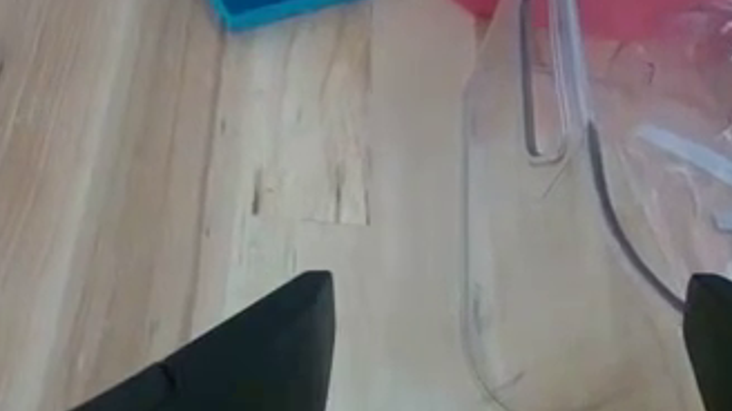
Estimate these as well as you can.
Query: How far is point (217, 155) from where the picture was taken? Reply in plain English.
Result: Looks like 24.4cm.
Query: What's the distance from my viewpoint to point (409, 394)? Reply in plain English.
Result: Approximately 22.0cm.
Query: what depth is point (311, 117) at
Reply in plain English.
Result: It's about 25.9cm away.
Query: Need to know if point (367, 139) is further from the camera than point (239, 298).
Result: yes
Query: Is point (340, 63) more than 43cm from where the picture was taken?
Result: no
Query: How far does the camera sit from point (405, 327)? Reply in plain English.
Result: About 22.9cm.
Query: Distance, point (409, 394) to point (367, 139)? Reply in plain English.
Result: approx 9.1cm
